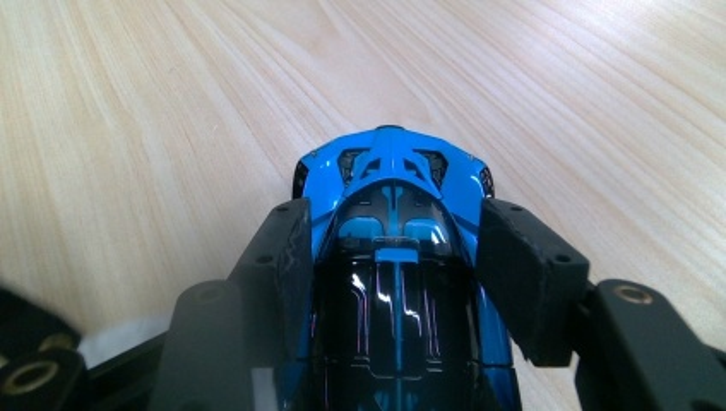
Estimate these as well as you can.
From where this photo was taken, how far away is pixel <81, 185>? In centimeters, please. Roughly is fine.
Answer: 15 centimeters.
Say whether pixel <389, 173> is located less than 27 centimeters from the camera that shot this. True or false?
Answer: True.
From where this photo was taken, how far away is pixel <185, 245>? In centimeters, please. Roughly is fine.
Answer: 14 centimeters.
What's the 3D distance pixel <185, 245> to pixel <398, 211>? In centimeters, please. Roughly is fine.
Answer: 8 centimeters.
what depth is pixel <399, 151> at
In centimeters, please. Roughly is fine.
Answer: 12 centimeters.
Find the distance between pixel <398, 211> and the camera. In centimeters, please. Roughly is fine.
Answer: 10 centimeters.
